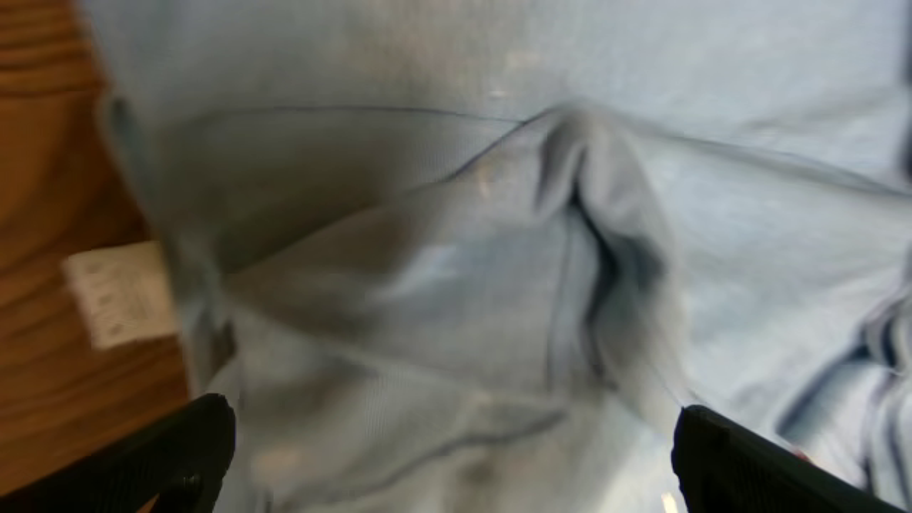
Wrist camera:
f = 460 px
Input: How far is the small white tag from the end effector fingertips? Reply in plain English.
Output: The gap is 99 mm.
